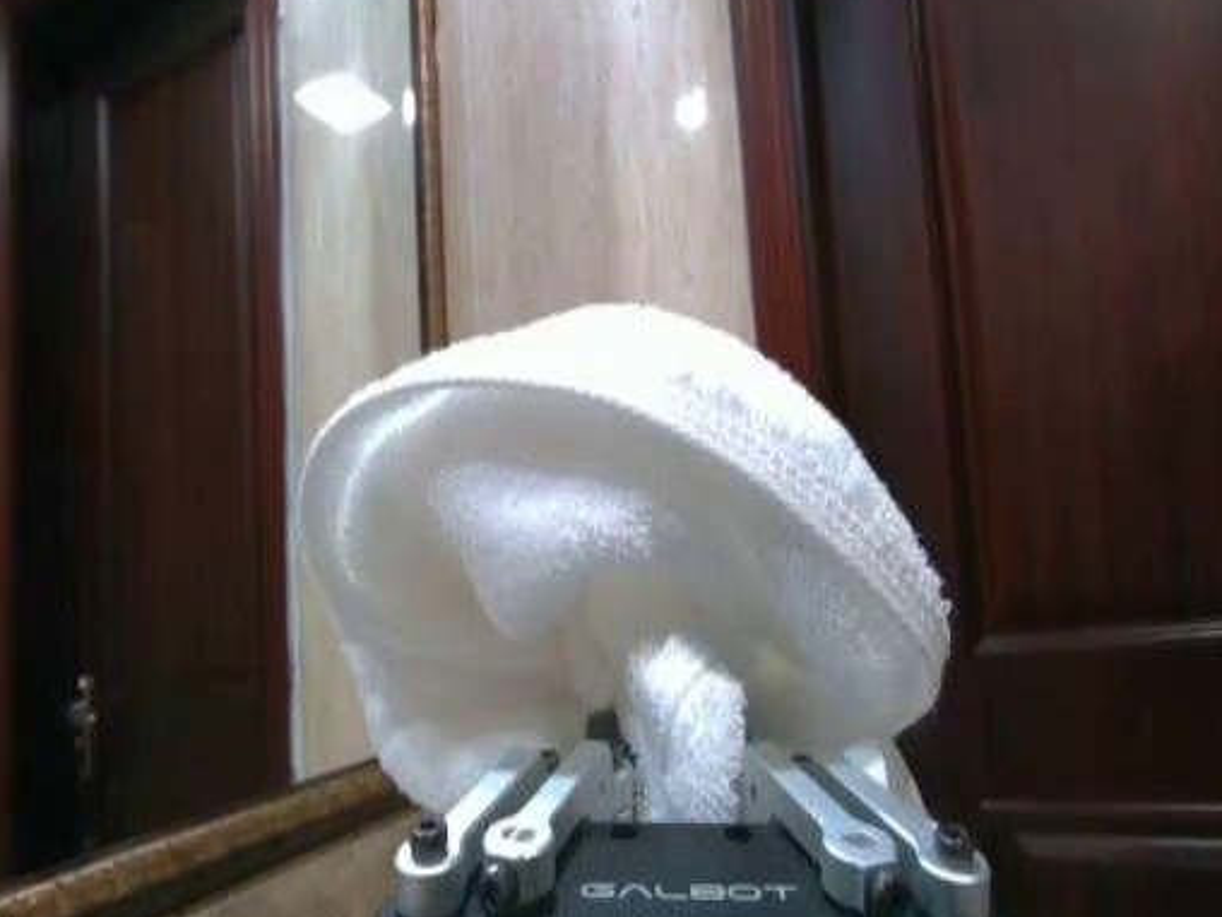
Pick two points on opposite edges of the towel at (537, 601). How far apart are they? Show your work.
Actual span ~ 13.6 cm
Edge pixels: (352, 668), (877, 479)
Apparent span = sqrt((877 - 352)**2 + (668 - 479)**2) = 558 px
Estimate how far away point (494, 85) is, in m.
1.113
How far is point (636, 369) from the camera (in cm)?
16.9
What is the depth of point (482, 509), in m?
0.177
